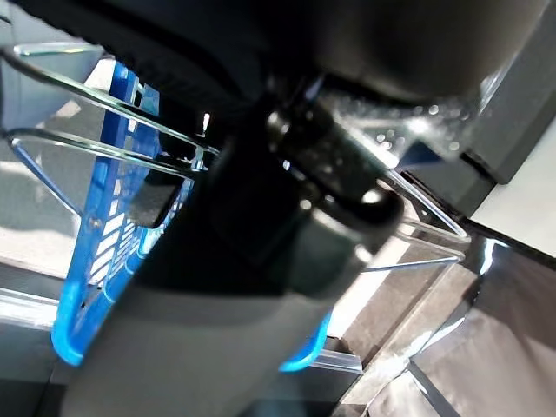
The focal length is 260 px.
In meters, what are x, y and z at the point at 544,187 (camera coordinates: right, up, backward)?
(0.627, 0.080, -0.608)

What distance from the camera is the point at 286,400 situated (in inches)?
30.95

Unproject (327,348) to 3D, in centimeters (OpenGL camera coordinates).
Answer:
(17.0, -44.9, -92.1)

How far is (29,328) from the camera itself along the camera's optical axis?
0.451m

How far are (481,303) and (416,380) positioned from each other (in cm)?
34.0

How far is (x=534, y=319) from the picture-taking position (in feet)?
2.390

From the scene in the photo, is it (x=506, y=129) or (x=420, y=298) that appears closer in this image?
(x=506, y=129)

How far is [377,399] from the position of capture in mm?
957

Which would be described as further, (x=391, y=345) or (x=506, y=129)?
(x=391, y=345)

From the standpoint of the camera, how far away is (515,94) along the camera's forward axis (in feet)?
1.795

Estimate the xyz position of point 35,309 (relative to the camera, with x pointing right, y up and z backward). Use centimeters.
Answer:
(-43.8, -16.0, -46.9)

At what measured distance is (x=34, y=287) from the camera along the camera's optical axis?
51.1cm

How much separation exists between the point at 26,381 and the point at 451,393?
42.15 inches

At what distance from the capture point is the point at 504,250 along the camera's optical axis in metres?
0.798

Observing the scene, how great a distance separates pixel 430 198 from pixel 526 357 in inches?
21.52

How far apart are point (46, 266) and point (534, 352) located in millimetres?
1238

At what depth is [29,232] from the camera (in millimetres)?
513

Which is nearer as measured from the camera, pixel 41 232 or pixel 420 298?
pixel 41 232

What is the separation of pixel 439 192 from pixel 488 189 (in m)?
0.177

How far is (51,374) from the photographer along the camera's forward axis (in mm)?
501

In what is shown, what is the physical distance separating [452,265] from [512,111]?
0.431m
